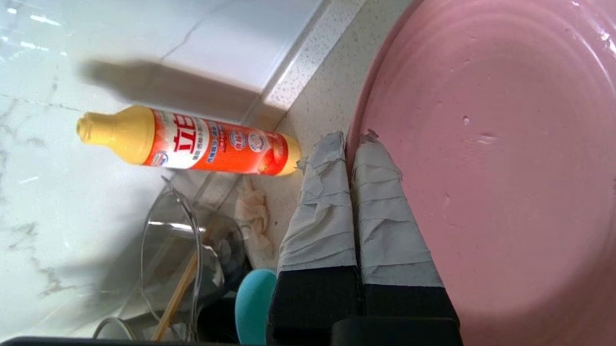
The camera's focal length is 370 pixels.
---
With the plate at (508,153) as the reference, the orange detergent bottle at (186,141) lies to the left in the picture.
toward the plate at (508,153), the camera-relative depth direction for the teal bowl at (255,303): closer
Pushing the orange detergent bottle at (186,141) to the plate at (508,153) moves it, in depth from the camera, closer
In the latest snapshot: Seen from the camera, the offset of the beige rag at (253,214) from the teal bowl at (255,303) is 11 millimeters left, 101 millimeters up and 53 millimeters forward.
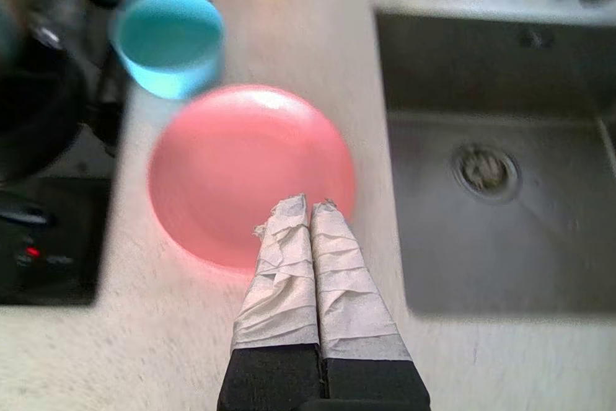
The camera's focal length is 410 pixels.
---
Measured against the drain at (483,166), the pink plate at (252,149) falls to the left in the image.
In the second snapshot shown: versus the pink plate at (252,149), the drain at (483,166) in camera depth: farther
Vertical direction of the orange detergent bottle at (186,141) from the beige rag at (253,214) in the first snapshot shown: up
